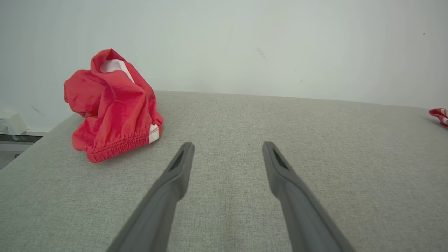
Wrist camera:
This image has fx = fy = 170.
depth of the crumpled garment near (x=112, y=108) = 0.233 meters
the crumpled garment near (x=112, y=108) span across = 0.114 meters
